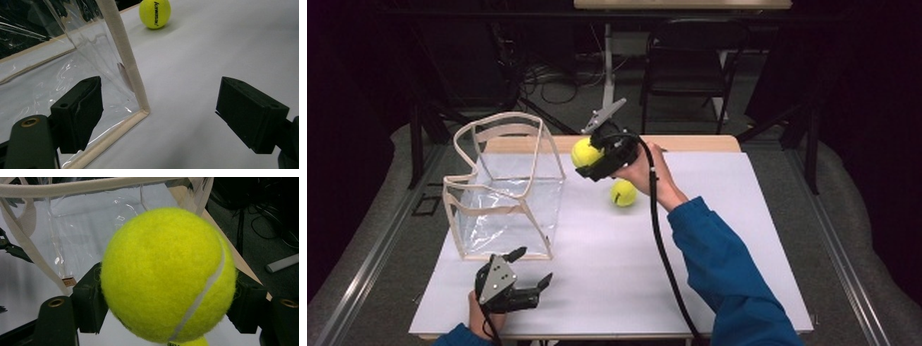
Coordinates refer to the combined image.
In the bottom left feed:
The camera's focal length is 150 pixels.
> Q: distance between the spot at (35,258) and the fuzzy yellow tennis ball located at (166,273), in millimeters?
Roughly 192 millimeters.
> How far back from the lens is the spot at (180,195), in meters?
Roughly 0.502 meters.
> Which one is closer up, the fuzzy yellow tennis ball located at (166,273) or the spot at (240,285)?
The fuzzy yellow tennis ball located at (166,273).
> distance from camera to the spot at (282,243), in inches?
Roughly 52.9 inches.
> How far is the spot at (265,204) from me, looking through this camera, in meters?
Roughly 1.562 meters.
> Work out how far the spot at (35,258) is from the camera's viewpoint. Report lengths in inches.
Roughly 7.1 inches.
